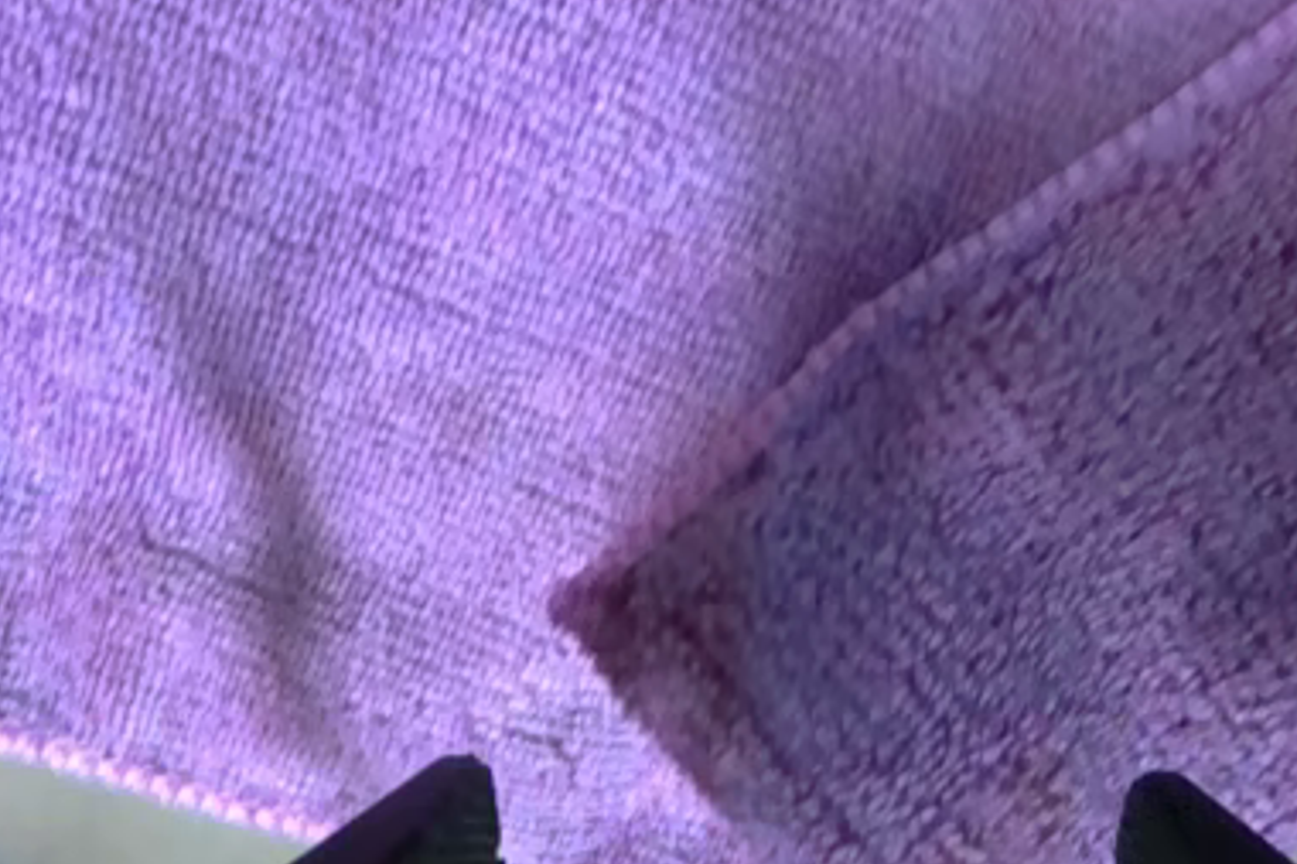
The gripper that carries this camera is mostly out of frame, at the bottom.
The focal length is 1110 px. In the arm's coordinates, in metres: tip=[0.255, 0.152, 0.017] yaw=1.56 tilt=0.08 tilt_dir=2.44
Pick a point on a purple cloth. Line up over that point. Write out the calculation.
Purple cloth: at (455, 254)
Spot straight below the gripper: (798, 772)
Gap right in the picture ≈ -0.032 m
Gap up in the picture ≈ 0.047 m
Picture right, in the arm's axes = (cos(yaw), sin(yaw)) = (cos(1.56), sin(1.56)) = (0.011, 1.000)
Picture up, in the arm's axes = (-sin(yaw), cos(yaw)) = (-1.000, 0.011)
Move = gap right * picture right + gap up * picture up = -0.032 * (0.011, 1.000) + 0.047 * (-1.000, 0.011) = (-0.047, -0.031) m
Target = tip + move = (0.255, 0.152) + (-0.047, -0.031) = (0.208, 0.121) m
Length of the move = sqrt((-0.047)^2 + (-0.031)^2) = 0.056 m
Lined up before moving (within 0.02 m)? 0.056 >= 0.02, so no
